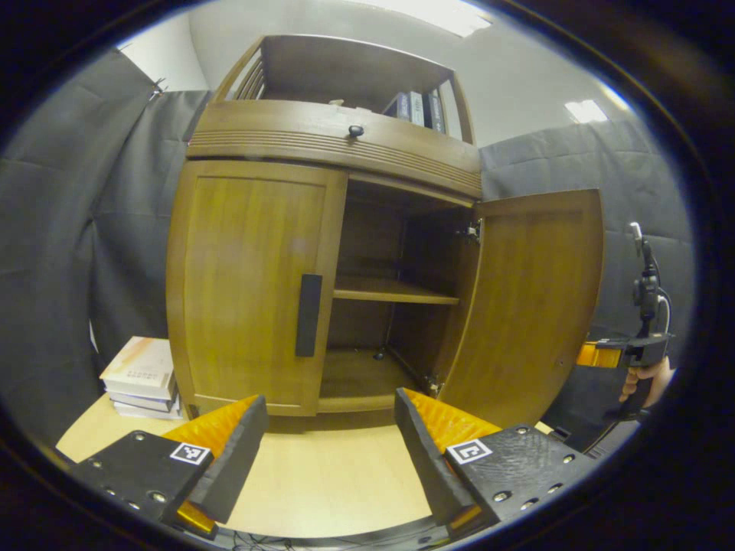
Q1. dist the inner shelf @ (391, 291) to the shoe cabinet @ (330, 229)? Report lengths in cm.
A1. 21.1cm

Q2. Calculate the distance from pixel (230, 279) to pixel (209, 111). Report lengths in cm.
A2. 37.1cm

Q3. How far does the camera sit from the inner shelf @ (391, 291)? Report lengths in cm.
A3. 51.2cm

Q4. distance from camera to the shoe cabinet @ (330, 229)? Report lengths in cm.
A4. 37.6cm

Q5. Find which of pixel (209, 111) and pixel (475, 128) lies farther from the camera.
A5. pixel (475, 128)

Q6. Distance, pixel (475, 128) to pixel (424, 149)? Report lengths in cm.
A6. 23.1cm

Q7. How far is pixel (342, 127) from where the picture was taken? Report lengths in cm.
A7. 36.5cm

Q8. Tell me which of pixel (230, 279) and pixel (424, 149) sits nearer to the lens.
A8. pixel (230, 279)

